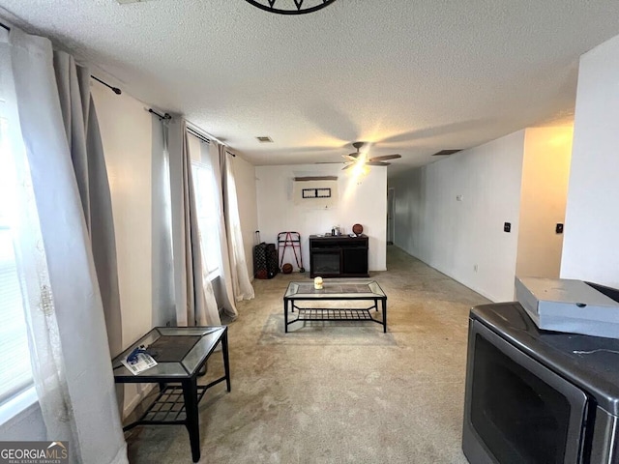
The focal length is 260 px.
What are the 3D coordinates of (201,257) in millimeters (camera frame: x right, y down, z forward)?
(-1060, 252, 2529)

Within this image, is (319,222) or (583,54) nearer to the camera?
(583,54)

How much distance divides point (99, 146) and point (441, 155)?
16.0ft

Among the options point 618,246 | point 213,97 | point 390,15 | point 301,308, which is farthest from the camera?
point 301,308

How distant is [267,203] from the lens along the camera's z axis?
5473 millimetres

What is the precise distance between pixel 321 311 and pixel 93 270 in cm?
264

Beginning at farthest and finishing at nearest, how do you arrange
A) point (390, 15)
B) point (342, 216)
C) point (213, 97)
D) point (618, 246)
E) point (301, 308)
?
point (342, 216), point (301, 308), point (213, 97), point (618, 246), point (390, 15)

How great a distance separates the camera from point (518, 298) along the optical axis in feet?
4.13

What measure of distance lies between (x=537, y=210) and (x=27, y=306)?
15.1ft

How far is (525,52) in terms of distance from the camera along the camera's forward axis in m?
1.44

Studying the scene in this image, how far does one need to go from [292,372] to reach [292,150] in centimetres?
300

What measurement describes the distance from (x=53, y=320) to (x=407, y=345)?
2662 mm

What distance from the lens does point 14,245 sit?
1128 mm

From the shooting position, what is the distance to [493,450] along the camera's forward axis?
3.83 feet

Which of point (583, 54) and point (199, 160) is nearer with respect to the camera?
point (583, 54)

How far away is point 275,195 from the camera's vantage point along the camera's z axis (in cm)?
544

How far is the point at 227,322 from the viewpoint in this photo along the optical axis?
3195 millimetres

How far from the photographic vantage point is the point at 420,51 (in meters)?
1.42

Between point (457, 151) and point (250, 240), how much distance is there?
4.00m

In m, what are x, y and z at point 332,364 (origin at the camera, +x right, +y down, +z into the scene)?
(0.20, 1.18, 2.29)

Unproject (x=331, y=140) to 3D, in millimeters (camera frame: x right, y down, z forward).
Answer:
(285, -1195, 3365)

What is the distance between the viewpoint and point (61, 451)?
1215 millimetres
